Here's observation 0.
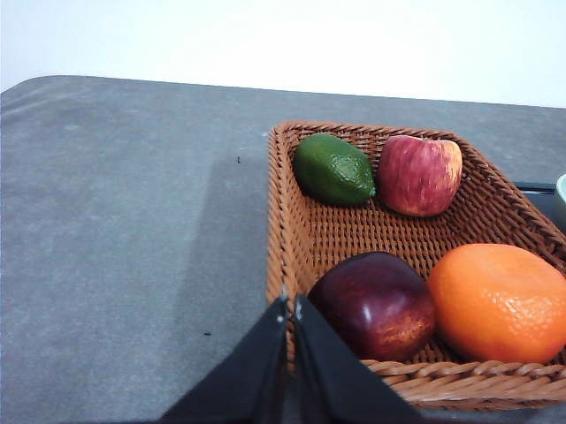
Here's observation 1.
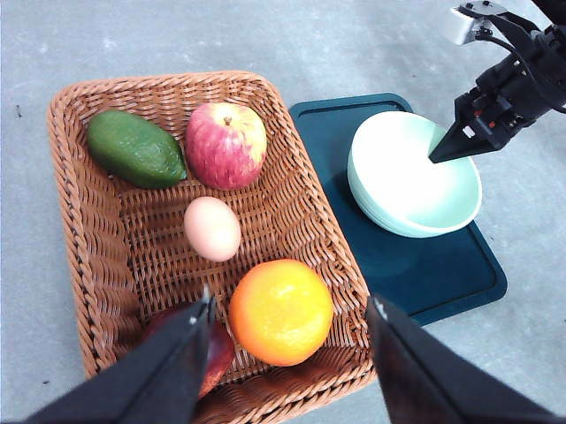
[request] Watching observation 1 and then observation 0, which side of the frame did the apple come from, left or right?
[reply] left
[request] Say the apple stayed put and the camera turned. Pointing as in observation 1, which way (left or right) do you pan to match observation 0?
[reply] left
